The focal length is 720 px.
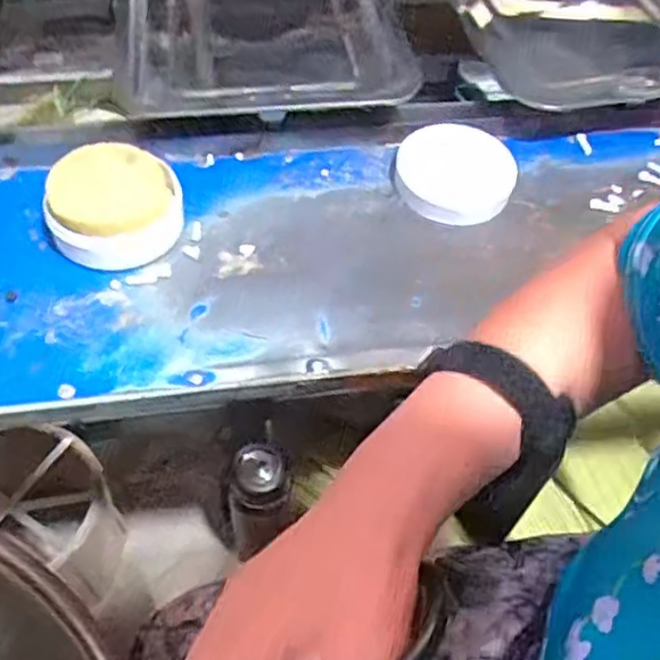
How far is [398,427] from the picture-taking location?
0.310 metres

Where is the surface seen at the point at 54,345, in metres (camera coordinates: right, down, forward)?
(-0.198, 0.011, 0.515)

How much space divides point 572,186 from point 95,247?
0.417 meters

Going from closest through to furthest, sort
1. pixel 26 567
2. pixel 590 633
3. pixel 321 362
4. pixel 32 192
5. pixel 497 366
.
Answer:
pixel 590 633, pixel 497 366, pixel 26 567, pixel 321 362, pixel 32 192

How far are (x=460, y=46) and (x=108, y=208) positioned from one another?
2.066 feet

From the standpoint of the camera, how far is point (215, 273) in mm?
572

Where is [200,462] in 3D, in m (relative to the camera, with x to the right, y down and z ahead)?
(-0.196, 0.201, 1.091)

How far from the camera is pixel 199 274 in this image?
0.568m

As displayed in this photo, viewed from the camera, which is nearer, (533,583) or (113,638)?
(533,583)

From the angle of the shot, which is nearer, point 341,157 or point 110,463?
point 341,157

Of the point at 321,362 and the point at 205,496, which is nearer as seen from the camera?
the point at 321,362

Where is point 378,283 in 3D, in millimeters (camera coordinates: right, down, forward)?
(39, -37, 571)

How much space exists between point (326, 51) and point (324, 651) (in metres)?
0.860

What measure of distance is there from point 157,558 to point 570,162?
0.747 metres

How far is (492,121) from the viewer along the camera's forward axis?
681 millimetres

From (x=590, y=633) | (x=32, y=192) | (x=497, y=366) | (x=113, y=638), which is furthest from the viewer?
(x=113, y=638)

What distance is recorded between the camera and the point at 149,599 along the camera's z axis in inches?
39.07

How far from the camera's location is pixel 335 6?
86.3 centimetres

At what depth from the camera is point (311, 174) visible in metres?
0.645

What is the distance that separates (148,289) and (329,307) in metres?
0.140

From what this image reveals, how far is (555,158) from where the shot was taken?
67.0cm

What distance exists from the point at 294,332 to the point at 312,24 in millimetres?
551

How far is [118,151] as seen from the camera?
57.4 cm
